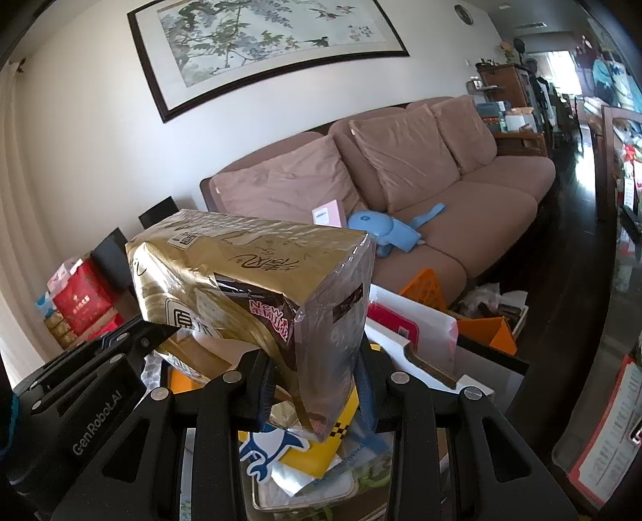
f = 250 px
Input: How far off is the spot at pixel column 331, row 201 from whoever took this picture in inches?
Output: 37.1
Input: Between the blue toy at column 385, row 233 and the white paper bag at column 436, row 337, which is nearer the lens?
Output: white paper bag
Input: Answer this for the image: the spot at pixel column 382, row 294 closer to the camera than the spot at pixel column 180, row 99?
Output: Yes
Input: Work out how far the spot at pixel column 163, row 273 is from the camera's viewpoint. Report lengths in inches.
Output: 3.8
Input: Give me the depth of the spot at pixel column 115, row 166. Report lengths in inches.
Output: 33.6
Input: Report the point-to-point distance between the blue toy at column 385, row 233 and the white paper bag at column 436, row 337. Report lengths in inches.
Output: 24.0
